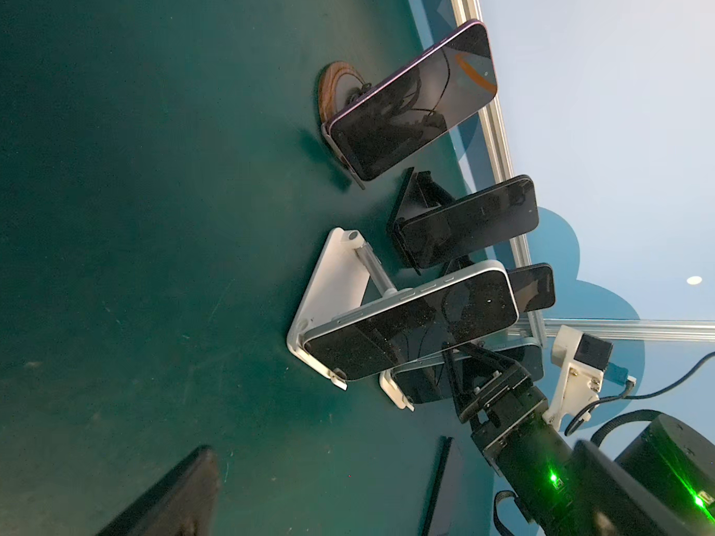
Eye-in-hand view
[request] The phone at <415, 384>, left or right of the fingertips, and how much, in centimetres? Answer in a sentence.
[reply] The side-to-side move that centers the gripper on the phone at <415, 384> is 2.1 centimeters right.
[request] What's the remaining forward stroke to the phone at <415, 384>, in centimetres? Answer in a sentence.
[reply] For the fingertips to be even with the phone at <415, 384>, the arm must advance 20.0 centimeters.
